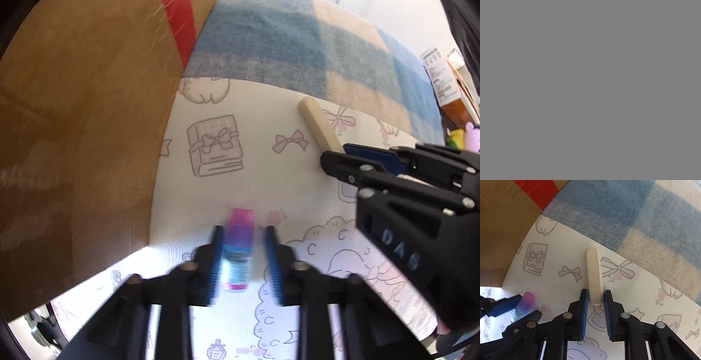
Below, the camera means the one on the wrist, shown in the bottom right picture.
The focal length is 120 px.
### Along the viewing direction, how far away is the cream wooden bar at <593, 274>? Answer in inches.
Approximately 4.9 inches.

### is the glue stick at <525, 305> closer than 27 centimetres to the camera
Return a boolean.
True

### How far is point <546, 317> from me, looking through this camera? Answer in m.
Approximately 0.135 metres.

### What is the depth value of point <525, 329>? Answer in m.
Approximately 0.063 metres.

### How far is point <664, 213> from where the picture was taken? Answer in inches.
Approximately 4.8 inches.

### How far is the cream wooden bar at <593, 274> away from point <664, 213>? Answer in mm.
Approximately 125 millimetres.

